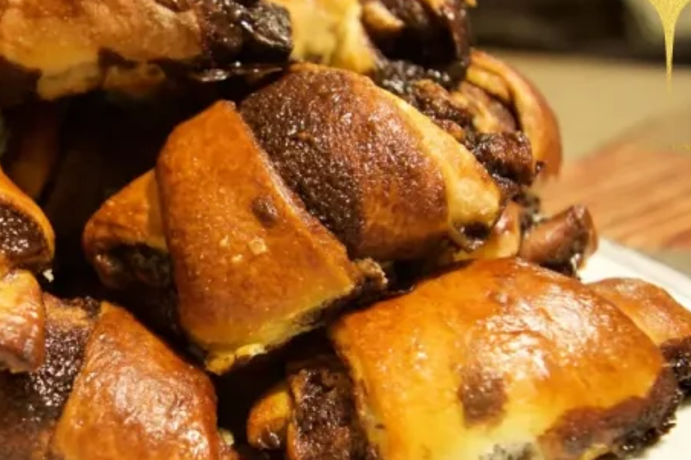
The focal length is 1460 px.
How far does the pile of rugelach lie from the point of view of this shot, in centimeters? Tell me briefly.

34.4 centimeters from the camera.

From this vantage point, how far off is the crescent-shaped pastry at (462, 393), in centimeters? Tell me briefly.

Around 32.0 centimeters.

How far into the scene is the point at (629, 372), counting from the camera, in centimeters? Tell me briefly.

Somewhere near 32.9 centimeters.

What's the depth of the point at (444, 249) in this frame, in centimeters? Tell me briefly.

35.1 centimeters from the camera.

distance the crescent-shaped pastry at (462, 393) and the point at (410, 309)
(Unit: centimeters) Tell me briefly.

Straight line: 2.6 centimeters.

